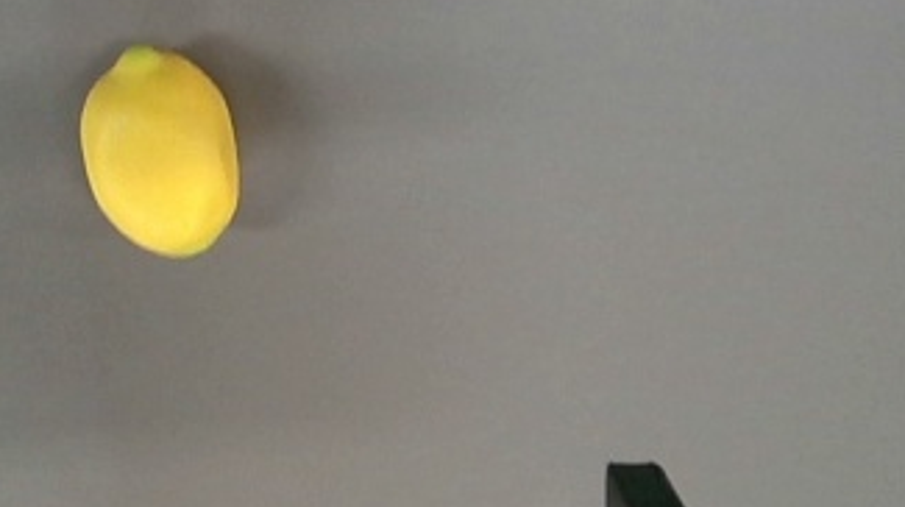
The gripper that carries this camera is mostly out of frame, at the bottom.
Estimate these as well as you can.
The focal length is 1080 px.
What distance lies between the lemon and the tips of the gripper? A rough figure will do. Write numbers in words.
Twenty-eight centimetres.

